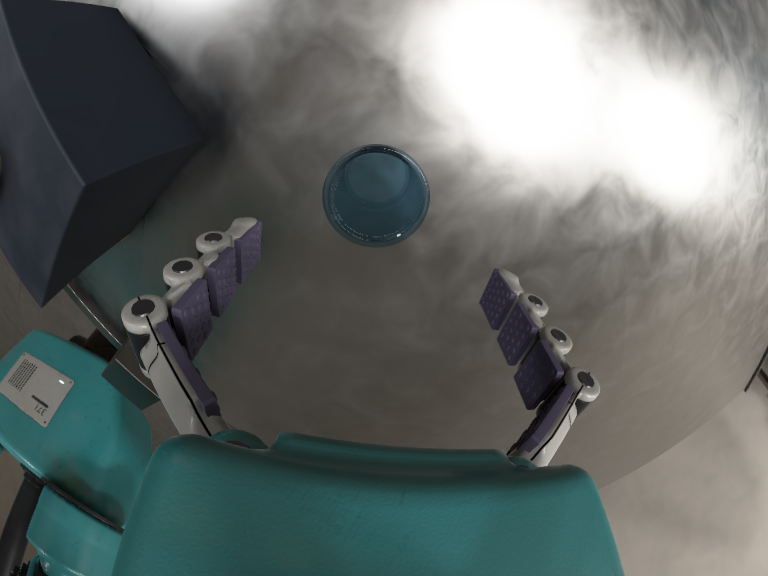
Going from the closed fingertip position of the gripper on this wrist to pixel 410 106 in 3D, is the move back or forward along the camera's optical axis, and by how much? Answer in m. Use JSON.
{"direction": "forward", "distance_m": 0.042}

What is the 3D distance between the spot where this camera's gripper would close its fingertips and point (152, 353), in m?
0.107

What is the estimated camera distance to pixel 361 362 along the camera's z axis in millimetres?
326

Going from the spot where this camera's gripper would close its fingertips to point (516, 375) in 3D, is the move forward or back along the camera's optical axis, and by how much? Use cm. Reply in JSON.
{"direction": "back", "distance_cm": 3.4}

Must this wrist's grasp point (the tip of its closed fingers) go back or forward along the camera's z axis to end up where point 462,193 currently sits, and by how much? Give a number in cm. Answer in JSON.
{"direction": "forward", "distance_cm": 7.8}

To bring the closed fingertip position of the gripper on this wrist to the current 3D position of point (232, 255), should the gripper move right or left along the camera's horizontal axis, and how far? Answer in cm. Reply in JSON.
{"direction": "left", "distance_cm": 5.5}

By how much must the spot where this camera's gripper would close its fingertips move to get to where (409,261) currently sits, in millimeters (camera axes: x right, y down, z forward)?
(25, -10, 111)

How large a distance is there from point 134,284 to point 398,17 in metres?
0.360

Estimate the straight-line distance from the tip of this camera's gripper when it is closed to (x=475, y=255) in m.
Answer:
0.137

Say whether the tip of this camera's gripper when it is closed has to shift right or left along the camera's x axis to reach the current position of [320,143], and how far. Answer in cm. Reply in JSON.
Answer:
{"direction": "left", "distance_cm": 4.3}

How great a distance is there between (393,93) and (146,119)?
0.169 m

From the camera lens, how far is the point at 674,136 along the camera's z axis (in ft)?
0.595

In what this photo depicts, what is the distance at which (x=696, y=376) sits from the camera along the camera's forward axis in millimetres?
412

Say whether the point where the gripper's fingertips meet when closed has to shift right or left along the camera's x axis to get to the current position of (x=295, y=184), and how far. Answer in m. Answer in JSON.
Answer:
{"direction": "left", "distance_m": 0.065}

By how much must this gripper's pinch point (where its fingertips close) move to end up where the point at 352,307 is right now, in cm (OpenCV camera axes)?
(-2.6, 3.1, 13.7)

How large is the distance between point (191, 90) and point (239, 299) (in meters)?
0.197

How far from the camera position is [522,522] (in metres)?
0.035

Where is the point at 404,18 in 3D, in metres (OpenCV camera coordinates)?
(0.014, -0.185, 0.155)

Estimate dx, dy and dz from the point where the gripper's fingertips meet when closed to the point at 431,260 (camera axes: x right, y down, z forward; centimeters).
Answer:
(4.3, -1.1, 11.1)

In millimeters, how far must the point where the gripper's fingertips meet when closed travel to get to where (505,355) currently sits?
74
